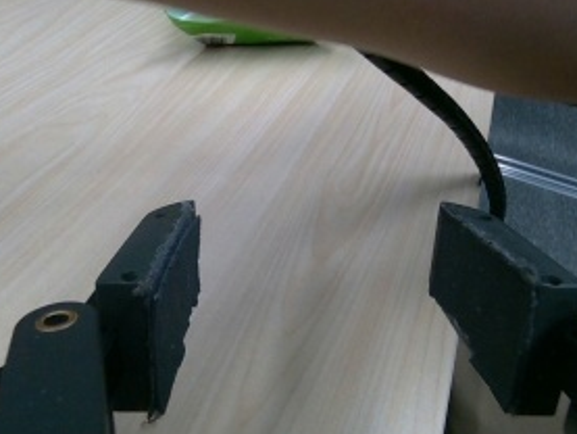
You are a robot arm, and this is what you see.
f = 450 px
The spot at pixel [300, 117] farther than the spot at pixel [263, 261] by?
0.085 m
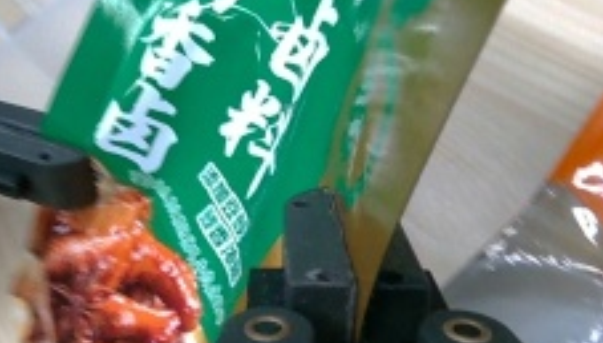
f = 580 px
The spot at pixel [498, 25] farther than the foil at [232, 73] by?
0.089 m
